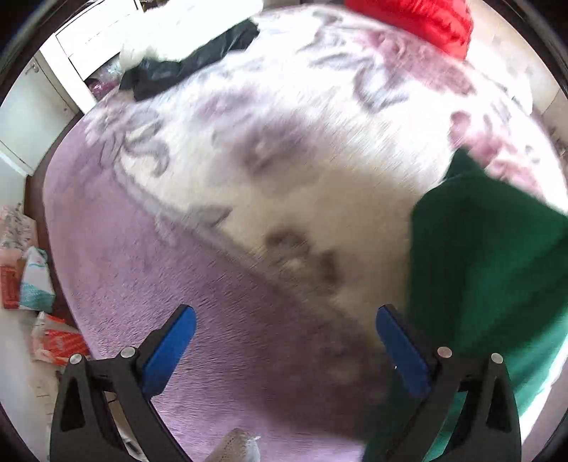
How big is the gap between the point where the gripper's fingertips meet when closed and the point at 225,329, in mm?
106

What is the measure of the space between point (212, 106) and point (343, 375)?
1.371ft

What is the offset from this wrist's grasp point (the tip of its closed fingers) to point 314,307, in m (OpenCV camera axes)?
(0.029, 0.029, 0.077)

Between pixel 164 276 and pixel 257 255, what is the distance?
0.109 meters

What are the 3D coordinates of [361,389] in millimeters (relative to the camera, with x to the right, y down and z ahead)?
(80, 153, 181)

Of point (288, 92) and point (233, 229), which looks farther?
point (288, 92)

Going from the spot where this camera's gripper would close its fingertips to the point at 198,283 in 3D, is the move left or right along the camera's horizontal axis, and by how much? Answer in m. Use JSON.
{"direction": "left", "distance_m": 0.091}

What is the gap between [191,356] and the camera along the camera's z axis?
19.1cm

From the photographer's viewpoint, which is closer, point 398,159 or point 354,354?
point 354,354

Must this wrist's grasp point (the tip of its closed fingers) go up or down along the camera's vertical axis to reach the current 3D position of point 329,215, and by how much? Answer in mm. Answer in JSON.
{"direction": "up", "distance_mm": 64}

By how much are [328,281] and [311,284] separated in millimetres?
18

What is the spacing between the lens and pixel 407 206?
0.783 feet

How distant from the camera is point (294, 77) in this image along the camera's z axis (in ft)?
1.048

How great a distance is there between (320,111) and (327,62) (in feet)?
0.657

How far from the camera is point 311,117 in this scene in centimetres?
28.1

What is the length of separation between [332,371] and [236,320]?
11.0 cm

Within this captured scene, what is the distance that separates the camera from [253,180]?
9.80 inches

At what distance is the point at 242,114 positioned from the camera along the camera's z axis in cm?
28.6

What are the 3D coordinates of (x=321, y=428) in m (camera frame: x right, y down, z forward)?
(0.039, 0.197, 0.167)

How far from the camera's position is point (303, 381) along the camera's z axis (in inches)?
7.30

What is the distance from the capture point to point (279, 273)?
0.714ft

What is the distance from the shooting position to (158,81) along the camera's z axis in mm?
303

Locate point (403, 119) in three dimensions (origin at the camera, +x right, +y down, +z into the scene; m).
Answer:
(0.200, -0.207, 0.287)

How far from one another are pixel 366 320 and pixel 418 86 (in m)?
0.504

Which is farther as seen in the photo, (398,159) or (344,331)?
(398,159)
